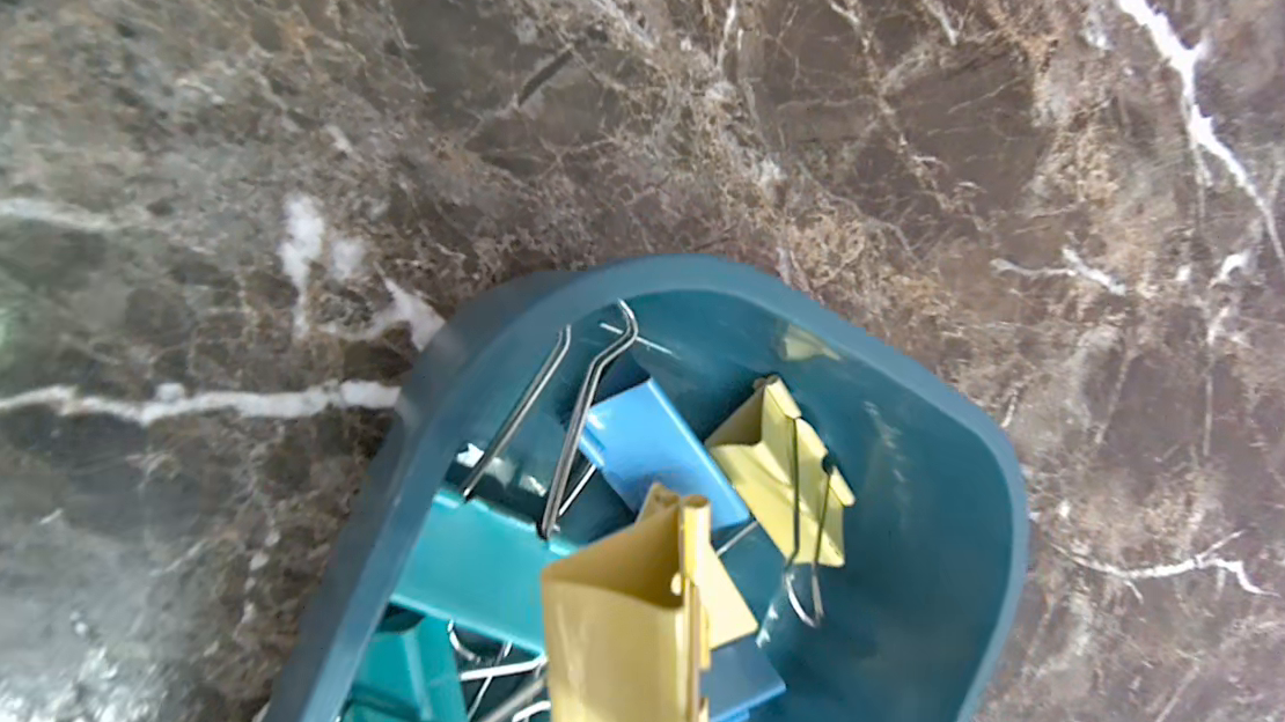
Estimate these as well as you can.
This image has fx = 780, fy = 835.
the yellow clip at pixel (768,447) long side	0.053 metres
the yellow clip at pixel (768,447) depth estimate	0.207 metres
